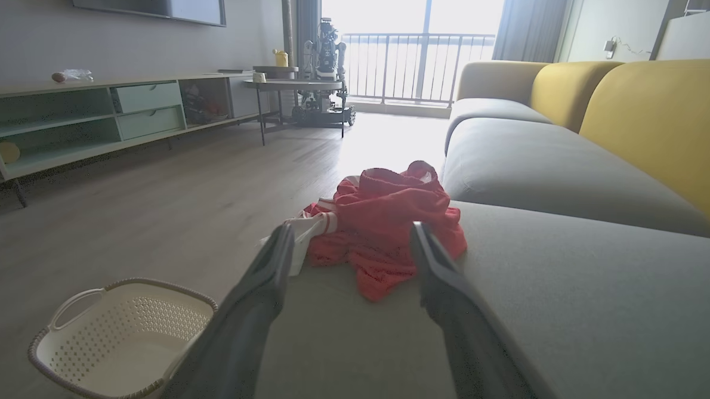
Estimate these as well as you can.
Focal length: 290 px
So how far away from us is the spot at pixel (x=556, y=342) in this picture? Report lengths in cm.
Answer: It's about 27.2 cm away.
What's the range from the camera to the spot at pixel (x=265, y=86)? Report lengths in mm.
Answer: Close to 2052 mm.
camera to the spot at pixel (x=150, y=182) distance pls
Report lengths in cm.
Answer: Roughly 152.9 cm.
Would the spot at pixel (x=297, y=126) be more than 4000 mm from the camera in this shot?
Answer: no
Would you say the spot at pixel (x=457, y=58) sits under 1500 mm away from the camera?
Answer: no
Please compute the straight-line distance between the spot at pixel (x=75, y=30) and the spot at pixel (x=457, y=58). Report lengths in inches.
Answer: Looks like 133.2 in.
